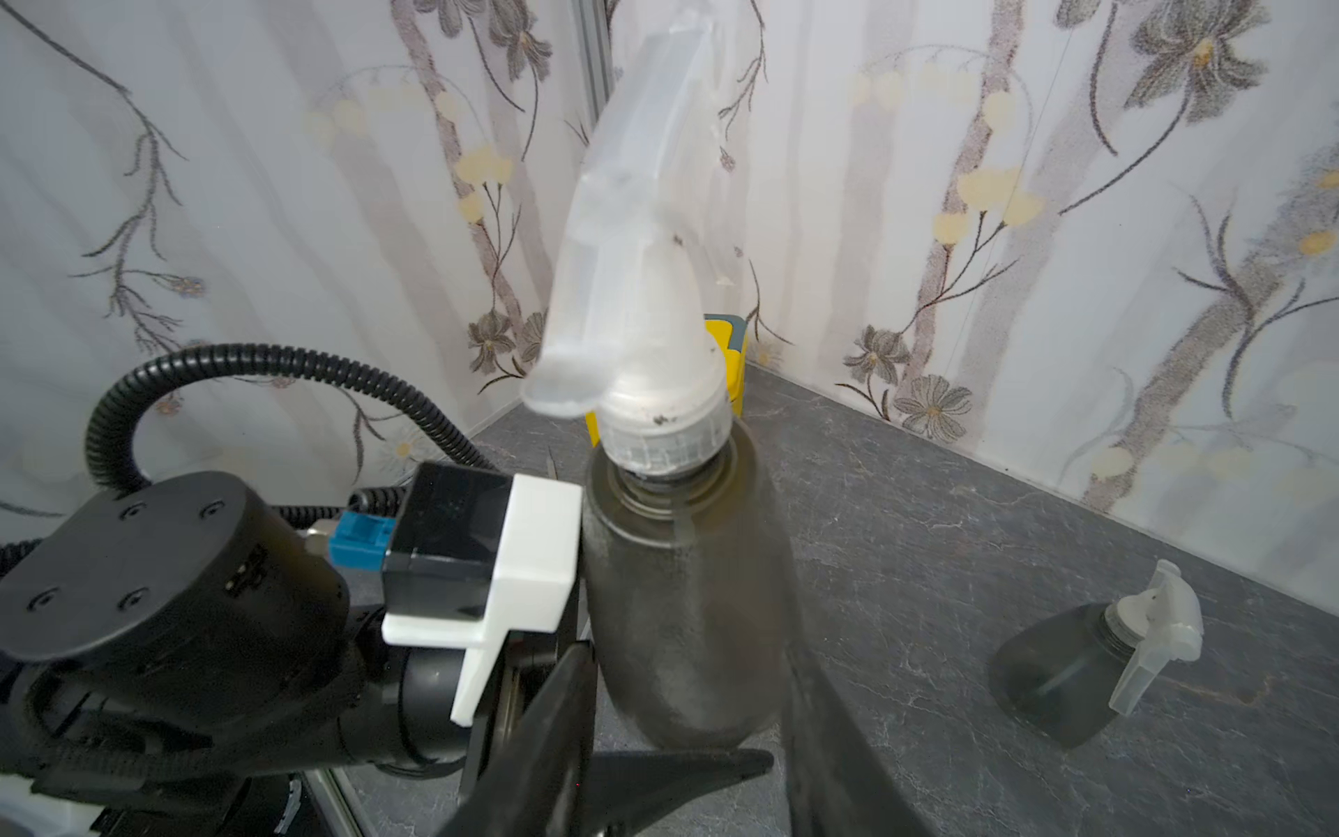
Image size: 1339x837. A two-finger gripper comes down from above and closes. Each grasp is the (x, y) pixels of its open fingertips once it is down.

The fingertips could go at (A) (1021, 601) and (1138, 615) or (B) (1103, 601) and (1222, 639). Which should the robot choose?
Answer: B

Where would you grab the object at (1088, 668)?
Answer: [[1139, 554], [1195, 685]]

